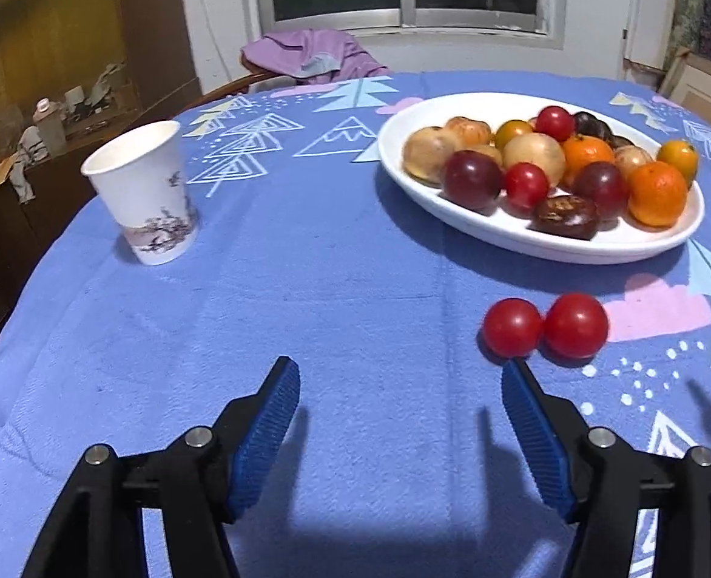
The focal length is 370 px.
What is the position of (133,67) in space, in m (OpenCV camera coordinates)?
(-0.657, -0.608, 0.786)

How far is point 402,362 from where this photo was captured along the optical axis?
16.5 centimetres

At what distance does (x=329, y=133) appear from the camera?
0.36 m

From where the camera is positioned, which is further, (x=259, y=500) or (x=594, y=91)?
(x=594, y=91)

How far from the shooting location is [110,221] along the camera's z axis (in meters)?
0.29

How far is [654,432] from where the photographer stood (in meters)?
0.12

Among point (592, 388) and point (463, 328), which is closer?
point (592, 388)

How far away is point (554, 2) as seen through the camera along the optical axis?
94.4 cm

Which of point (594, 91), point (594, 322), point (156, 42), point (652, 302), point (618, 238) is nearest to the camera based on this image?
point (594, 322)

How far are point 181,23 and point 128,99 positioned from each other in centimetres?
37.9

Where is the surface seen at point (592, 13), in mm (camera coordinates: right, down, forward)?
(847, -1024, 888)

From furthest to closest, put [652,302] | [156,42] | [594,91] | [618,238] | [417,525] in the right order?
[156,42] → [594,91] → [618,238] → [652,302] → [417,525]

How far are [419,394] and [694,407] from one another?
0.453 feet

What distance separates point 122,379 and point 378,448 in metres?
0.14

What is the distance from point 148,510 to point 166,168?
18.8cm

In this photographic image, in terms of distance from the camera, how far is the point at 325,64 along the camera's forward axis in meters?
0.89

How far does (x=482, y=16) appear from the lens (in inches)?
41.97

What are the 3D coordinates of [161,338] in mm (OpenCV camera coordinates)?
(-109, 28, 188)

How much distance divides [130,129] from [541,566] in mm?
1098

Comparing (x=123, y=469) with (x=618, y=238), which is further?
(x=618, y=238)

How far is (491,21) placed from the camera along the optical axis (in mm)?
1074

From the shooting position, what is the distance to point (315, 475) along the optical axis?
0.433ft

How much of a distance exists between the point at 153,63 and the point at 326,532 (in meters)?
1.24
